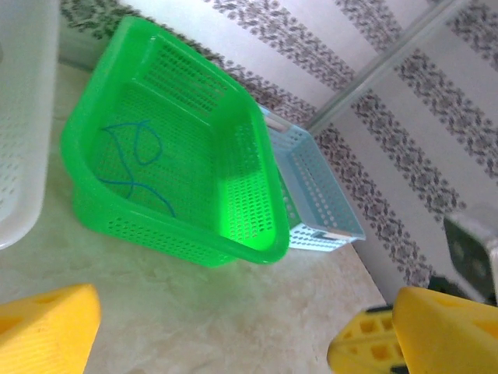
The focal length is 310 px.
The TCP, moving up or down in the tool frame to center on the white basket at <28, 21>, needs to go 91 millimeters up.
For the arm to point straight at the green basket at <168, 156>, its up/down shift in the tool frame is 85 millimeters down.
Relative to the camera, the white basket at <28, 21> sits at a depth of 316 millimeters.
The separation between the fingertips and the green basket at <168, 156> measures 393 millimeters.
